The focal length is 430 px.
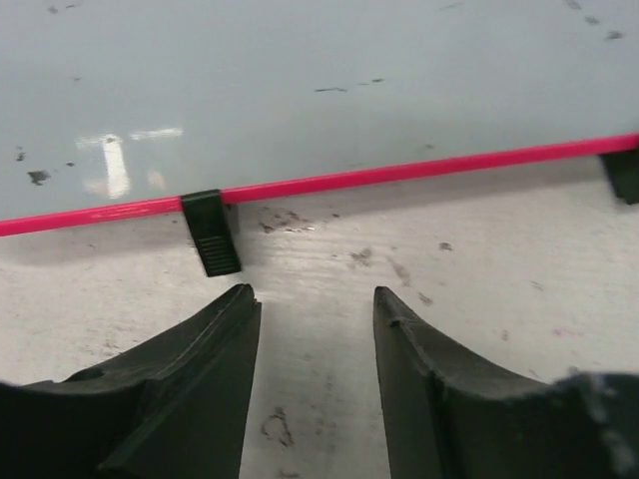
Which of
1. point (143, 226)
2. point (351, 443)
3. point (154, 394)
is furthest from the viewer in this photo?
point (143, 226)

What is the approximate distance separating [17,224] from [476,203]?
173 millimetres

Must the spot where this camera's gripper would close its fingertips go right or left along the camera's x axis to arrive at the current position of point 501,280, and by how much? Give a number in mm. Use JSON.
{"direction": "right", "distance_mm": 74}

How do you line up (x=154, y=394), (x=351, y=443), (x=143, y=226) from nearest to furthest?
(x=154, y=394) < (x=351, y=443) < (x=143, y=226)

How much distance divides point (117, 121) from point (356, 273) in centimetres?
12.0

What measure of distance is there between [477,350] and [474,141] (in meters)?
0.09

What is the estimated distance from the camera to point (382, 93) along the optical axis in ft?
0.60

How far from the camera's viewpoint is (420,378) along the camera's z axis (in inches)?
2.89

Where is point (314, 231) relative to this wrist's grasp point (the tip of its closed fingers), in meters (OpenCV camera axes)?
(0.000, -0.022, 0.026)

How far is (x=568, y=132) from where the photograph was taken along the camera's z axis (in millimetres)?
177

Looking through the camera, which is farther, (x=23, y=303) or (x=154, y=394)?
(x=23, y=303)

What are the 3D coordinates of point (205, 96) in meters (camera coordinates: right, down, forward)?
(-0.049, -0.061, 0.185)

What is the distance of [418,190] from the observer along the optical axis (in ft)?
0.58

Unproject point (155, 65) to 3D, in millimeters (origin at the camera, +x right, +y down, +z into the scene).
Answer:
(-71, -76, 189)

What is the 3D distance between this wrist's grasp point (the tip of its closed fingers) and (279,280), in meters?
0.03

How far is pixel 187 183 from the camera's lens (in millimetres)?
178

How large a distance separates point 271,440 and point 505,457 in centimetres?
13.0

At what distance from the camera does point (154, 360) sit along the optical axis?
0.270ft

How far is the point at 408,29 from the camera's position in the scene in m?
0.19

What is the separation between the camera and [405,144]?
0.18 metres

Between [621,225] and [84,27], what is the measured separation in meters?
0.24

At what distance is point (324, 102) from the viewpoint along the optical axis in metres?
0.18

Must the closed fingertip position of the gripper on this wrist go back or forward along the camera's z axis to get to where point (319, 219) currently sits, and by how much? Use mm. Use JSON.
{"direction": "forward", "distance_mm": 27}

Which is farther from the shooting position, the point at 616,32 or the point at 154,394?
the point at 616,32

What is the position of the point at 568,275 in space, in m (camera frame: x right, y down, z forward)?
(0.098, 0.014, 0.166)

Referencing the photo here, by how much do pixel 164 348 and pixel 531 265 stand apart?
0.461ft
